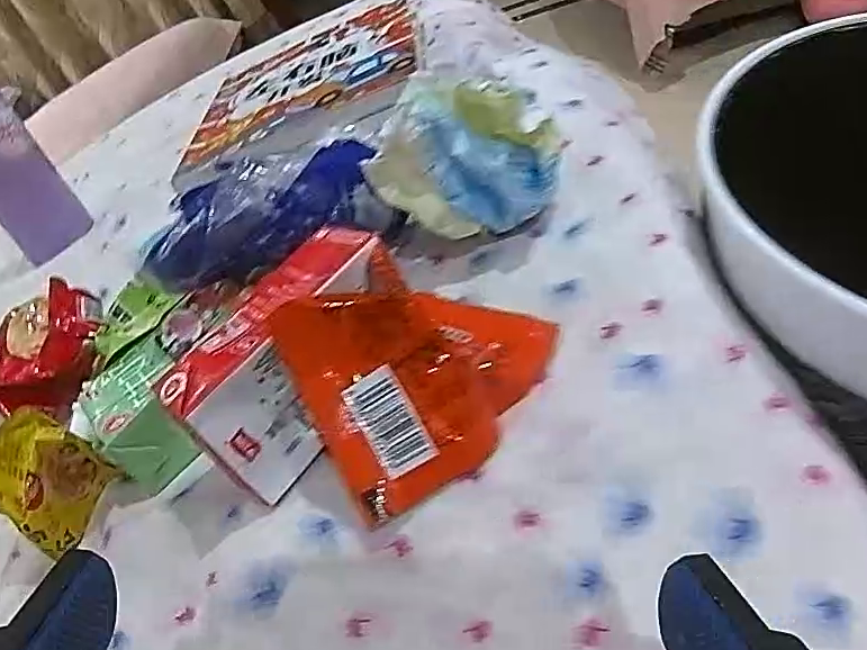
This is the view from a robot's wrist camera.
[request] To reach the slippery blue plastic wrapper @ x=233, y=226, does the red snack packet @ x=396, y=398 need to go left or right, judging by the image?
[reply] Left
[request] Is the red snack packet @ x=396, y=398 too broad to fit between fingers with a 4 in opening?
[reply] Nope
[request] With the slippery blue plastic wrapper @ x=233, y=226 as the fixed target, is the red snack packet @ x=396, y=398 moved down or up in the image?
[reply] Up
